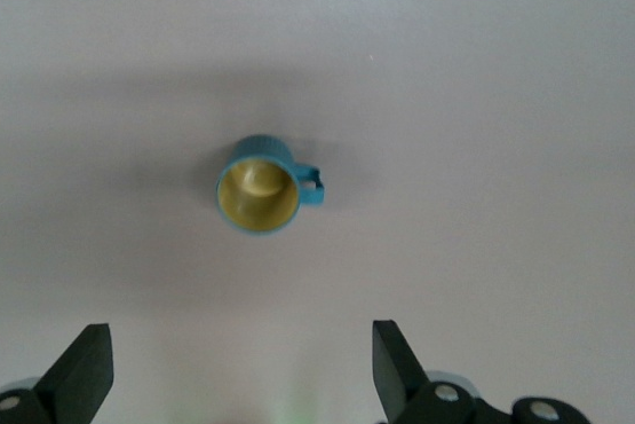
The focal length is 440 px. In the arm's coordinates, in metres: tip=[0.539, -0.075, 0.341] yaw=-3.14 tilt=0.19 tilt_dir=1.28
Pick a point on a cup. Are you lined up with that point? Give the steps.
Cup: at (262, 188)
Where the gripper would land: (276, 128)
Gap right in the picture ≈ -0.016 m
Gap up in the picture ≈ -0.071 m
Picture right, in the arm's axes = (cos(yaw), sin(yaw)) = (cos(-3.14), sin(-3.14)) = (-1.000, -0.002)
Picture up, in the arm's axes = (-sin(yaw), cos(yaw)) = (0.002, -1.000)
Move = gap right · picture right + gap up · picture up = -0.016 · (-1.000, -0.002) + (-0.071) · (0.002, -1.000) = (0.016, 0.071) m
Goal = tip + move = (0.539, -0.075) + (0.016, 0.071) = (0.555, -0.004) m
Length of the move = √(0.016² + 0.071²) = 0.073 m
Lined up (within 0.02 m)? 0.073 ≥ 0.02, so no
